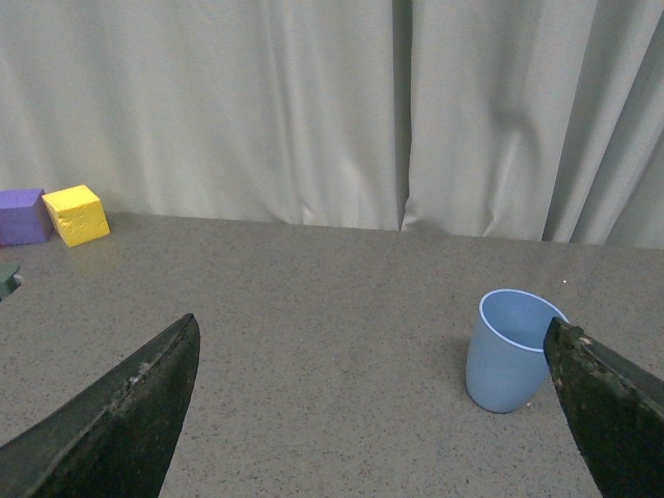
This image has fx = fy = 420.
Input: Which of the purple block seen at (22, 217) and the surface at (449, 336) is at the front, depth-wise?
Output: surface at (449, 336)
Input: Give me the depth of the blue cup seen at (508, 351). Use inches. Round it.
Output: 13
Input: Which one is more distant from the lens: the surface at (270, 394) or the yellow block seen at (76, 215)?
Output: yellow block seen at (76, 215)
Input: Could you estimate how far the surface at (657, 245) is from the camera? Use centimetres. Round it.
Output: 68
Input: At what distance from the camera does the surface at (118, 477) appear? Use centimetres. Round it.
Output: 7
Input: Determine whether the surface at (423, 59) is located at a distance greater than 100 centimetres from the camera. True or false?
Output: false
